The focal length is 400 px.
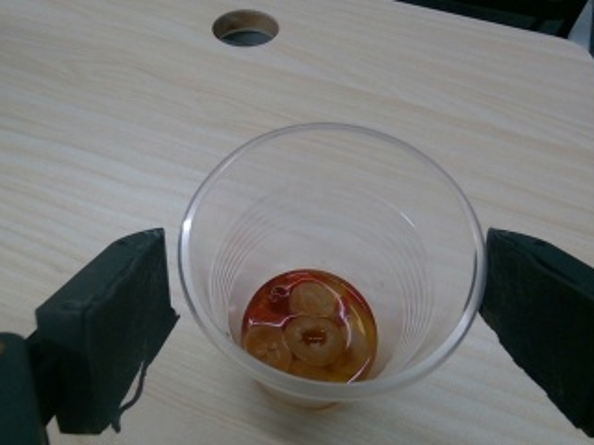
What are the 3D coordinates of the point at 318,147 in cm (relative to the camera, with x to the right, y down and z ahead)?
(0.6, -2.2, 11.6)

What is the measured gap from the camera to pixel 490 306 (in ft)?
0.299

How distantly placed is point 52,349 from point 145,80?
237 mm

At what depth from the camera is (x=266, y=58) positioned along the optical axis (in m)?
0.281

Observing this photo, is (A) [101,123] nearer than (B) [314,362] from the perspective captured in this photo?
No

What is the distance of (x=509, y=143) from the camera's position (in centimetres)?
24.6

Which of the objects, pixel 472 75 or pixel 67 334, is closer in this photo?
pixel 67 334

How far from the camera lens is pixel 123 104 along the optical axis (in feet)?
0.814

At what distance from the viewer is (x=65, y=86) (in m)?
0.255

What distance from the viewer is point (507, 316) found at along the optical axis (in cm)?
8.6

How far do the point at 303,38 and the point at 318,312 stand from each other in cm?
22.1

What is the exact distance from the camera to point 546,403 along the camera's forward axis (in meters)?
0.165

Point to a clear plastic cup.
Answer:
(331, 212)

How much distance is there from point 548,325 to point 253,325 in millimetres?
102

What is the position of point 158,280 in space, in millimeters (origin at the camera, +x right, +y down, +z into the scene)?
(-31, 13, 89)

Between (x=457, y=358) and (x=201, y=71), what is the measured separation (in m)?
0.230

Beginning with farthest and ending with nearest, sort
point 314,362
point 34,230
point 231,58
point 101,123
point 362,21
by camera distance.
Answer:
1. point 362,21
2. point 231,58
3. point 101,123
4. point 34,230
5. point 314,362

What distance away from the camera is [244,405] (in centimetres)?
15.8
